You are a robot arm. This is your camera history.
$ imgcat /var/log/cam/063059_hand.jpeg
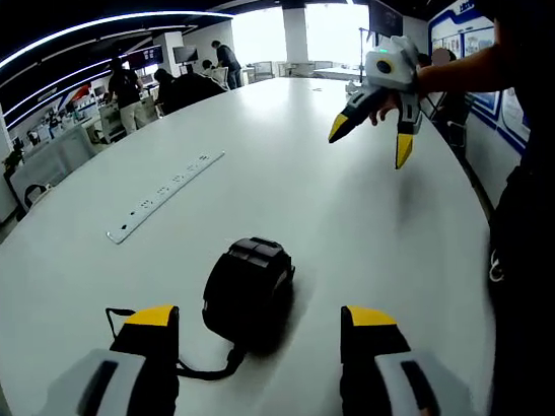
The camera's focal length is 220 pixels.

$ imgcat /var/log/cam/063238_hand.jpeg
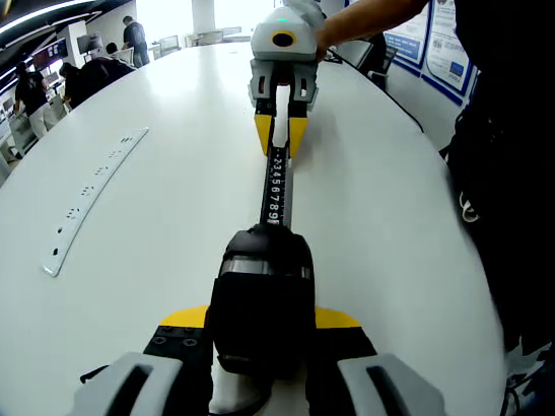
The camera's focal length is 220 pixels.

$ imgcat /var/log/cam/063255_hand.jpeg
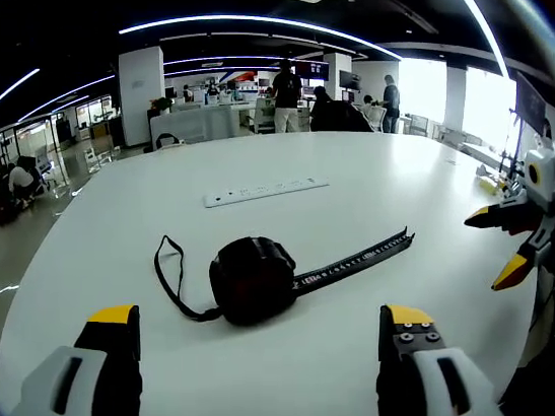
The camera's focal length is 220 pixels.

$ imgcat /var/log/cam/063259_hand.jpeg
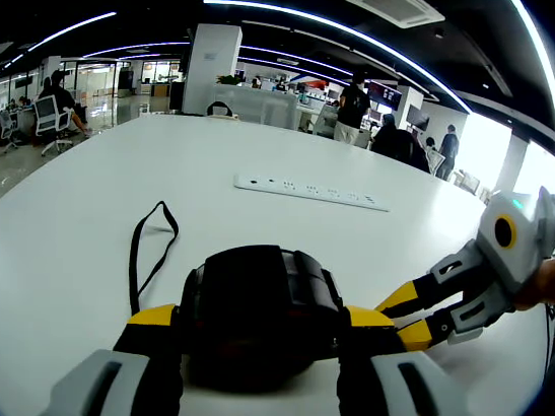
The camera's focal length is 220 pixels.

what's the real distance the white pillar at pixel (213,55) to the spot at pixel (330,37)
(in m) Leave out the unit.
2.795
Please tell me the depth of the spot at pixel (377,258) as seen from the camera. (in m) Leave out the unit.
0.245
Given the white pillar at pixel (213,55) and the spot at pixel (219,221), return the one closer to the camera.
spot at pixel (219,221)
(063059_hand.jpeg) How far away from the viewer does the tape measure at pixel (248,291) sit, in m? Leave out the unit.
0.128
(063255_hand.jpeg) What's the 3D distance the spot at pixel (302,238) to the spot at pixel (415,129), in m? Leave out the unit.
5.476
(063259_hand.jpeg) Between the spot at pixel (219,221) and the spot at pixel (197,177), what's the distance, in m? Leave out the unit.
0.122
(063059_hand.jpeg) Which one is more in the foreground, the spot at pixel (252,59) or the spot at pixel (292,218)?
spot at pixel (292,218)
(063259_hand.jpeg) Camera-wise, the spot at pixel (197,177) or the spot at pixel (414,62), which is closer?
spot at pixel (197,177)
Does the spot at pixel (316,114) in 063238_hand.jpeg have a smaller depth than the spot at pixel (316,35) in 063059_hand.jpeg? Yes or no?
yes
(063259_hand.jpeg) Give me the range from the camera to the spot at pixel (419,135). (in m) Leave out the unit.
3.560
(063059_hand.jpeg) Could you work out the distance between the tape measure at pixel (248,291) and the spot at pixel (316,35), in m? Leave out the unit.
5.966
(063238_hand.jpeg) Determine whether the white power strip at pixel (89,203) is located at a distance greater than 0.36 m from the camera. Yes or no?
no
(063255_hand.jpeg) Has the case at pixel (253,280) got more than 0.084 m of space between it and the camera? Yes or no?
yes
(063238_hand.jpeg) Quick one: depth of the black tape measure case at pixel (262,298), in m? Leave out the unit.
0.079
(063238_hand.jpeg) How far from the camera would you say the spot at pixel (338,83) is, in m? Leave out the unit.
0.553
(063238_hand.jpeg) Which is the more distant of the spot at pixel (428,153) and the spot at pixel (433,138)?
spot at pixel (433,138)
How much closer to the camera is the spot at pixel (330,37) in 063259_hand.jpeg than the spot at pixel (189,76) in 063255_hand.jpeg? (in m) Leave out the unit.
1.380
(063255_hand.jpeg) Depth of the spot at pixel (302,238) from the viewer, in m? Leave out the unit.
0.335
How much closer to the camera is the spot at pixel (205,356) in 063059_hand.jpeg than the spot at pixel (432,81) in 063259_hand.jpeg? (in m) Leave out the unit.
3.629
